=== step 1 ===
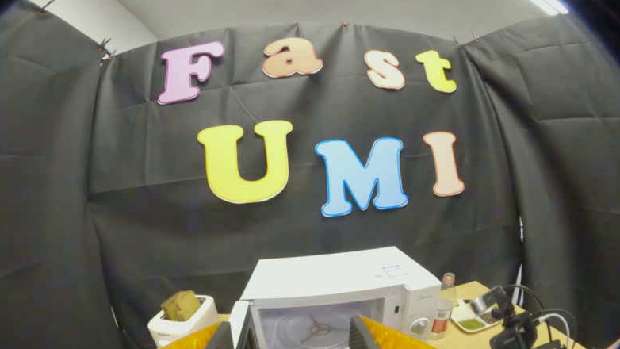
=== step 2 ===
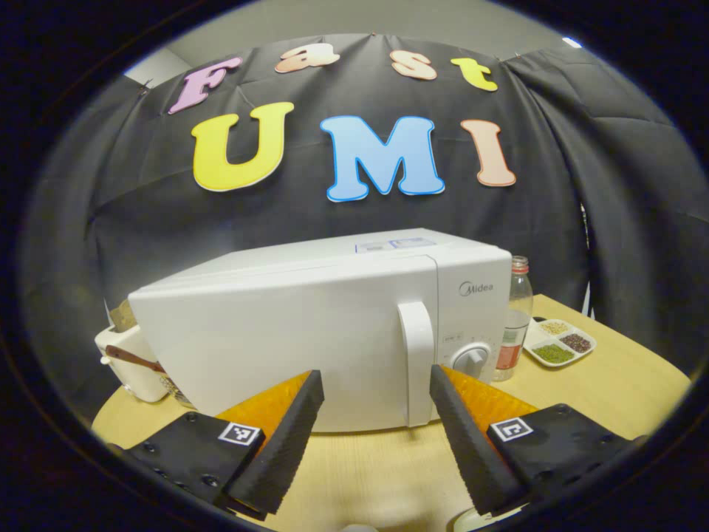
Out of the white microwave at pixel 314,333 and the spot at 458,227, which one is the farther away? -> the spot at 458,227
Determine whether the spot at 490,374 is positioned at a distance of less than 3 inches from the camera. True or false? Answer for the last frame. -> false
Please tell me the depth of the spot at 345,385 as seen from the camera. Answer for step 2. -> 8.2 inches
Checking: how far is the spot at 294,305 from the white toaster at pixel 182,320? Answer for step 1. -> 12.9 inches
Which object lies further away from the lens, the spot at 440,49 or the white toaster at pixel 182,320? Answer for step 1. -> the spot at 440,49
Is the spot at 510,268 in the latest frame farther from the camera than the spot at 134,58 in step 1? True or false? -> false
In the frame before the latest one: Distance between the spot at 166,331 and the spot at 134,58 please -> 52.9 inches
